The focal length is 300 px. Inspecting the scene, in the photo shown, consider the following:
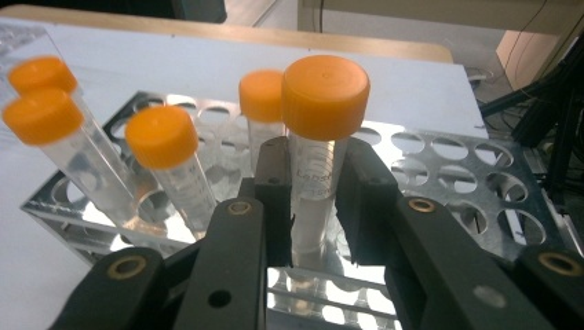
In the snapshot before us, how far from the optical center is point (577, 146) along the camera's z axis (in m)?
1.16

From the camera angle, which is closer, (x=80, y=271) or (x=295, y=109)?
(x=295, y=109)

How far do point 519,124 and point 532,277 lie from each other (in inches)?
61.66

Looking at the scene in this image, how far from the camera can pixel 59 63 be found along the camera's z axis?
0.409ft

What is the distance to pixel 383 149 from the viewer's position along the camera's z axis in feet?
0.55

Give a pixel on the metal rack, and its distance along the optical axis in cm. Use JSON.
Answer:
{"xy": [441, 158], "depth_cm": 16.2}

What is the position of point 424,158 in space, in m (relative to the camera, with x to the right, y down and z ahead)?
(0.072, -0.003, 0.162)

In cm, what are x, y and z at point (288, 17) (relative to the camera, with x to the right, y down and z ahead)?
(-2.3, -111.8, 225.6)

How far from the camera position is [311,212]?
9.0cm

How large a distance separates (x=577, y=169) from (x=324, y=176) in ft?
5.16

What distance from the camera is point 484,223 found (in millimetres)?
137

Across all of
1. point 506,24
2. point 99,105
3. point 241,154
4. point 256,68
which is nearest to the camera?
point 241,154

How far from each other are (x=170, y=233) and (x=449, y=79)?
35.6 centimetres

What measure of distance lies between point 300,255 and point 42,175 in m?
0.26

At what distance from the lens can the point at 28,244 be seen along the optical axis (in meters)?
0.21

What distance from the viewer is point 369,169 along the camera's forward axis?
8.1cm

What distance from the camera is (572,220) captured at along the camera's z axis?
1.05m
